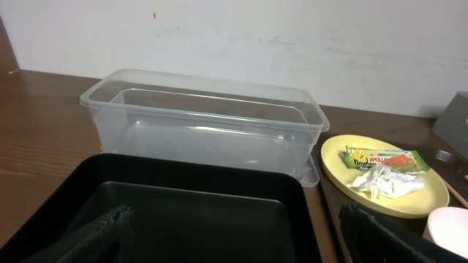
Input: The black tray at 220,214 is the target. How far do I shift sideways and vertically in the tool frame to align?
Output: 18 millimeters left, 146 millimeters down
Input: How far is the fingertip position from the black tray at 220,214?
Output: approx. 207 millimeters
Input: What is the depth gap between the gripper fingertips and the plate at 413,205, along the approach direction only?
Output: approx. 186 millimeters
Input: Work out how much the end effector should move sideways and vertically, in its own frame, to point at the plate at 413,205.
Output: 255 millimeters right, 171 millimeters down
